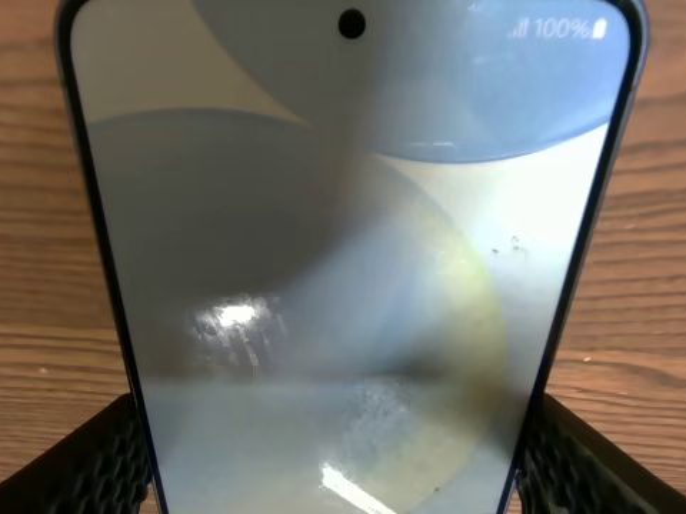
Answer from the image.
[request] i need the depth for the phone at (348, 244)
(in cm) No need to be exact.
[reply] Looks like 7 cm.
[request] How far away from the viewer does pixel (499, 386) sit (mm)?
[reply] It's about 84 mm away.
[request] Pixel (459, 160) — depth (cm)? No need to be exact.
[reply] 6 cm or so.
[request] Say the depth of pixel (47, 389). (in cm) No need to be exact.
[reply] Its depth is about 20 cm.
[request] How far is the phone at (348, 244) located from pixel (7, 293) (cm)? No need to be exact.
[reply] Around 18 cm.
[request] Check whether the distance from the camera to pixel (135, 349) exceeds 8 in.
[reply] no
